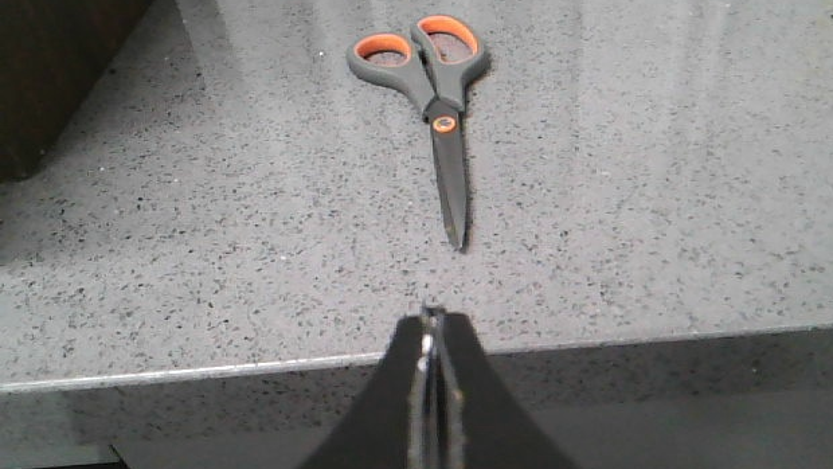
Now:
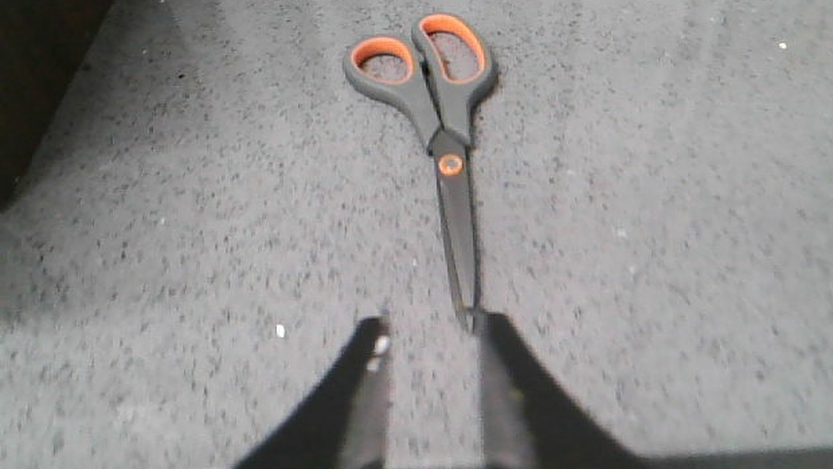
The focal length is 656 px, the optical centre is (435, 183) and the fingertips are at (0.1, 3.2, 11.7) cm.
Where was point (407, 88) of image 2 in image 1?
[405, 69]
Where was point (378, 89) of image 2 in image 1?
[378, 72]
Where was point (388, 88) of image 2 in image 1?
[388, 70]
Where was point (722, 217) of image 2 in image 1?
[700, 157]
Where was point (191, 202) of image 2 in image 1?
[203, 165]
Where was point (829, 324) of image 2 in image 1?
[805, 233]
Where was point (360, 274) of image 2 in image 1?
[359, 213]
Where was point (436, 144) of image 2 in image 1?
[431, 112]
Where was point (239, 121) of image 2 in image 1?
[250, 105]
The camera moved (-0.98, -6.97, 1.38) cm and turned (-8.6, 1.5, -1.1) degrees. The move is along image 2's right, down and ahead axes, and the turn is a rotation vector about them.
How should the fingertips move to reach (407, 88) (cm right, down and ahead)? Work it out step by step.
Same point in image 1: (405, 69)
Lens distortion: small
Without the rotation = (405, 69) rotated by (8.6, -1.5, 1.1) degrees = (389, -37)
Shift in y = -37 - 88 = -125 px
Pixels from centre = -37 - 183 = -220 px
Depth = (focal length · move down - pixels from centre · move ahead) / shift = (656 · (-6.97) - (-220) · 1.38) / (-125) = (-4572.32 - (-303.6)) / (-125) = -4268.72 / (-125) = 34.1 cm
Right of the camera = (x - centre x) · depth / focal length = (407 - 435) · 34.1 / 656 = -1.5 cm
Down from the camera = (y - centre y) · depth / focal length = (88 - 183) · 34.1 / 656 = -4.9 cm
From the fingertips = (right, down, depth) - fingertips = (-1.5, -4.9, 34.1) - (0.1, 3.2, 11.7) = (-1.6, -8.1, 22.4) cm
Between the fingers? no
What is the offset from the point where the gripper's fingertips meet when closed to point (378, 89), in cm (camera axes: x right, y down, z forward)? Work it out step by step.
Same point in image 1: (378, 72)
Lens distortion: small
Without the rotation = (378, 72) rotated by (8.6, -1.5, 1.1) degrees = (361, -34)
Shift in y = -34 - 89 = -123 px
Pixels from centre = -34 - 183 = -217 px
Depth = (focal length · move down - pixels from centre · move ahead) / shift = (656 · (-6.97) - (-217) · 1.38) / (-123) = (-4572.32 - (-299.46)) / (-123) = -4272.86 / (-123) = 34.7 cm
Right of the camera = (x - centre x) · depth / focal length = (378 - 435) · 34.7 / 656 = -3.0 cm
Down from the camera = (y - centre y) · depth / focal length = (89 - 183) · 34.7 / 656 = -5.0 cm
From the fingertips = (right, down, depth) - fingertips = (-3.0, -5.0, 34.7) - (0.1, 3.2, 11.7) = (-3.1, -8.2, 23.0) cm
Between the fingers? no
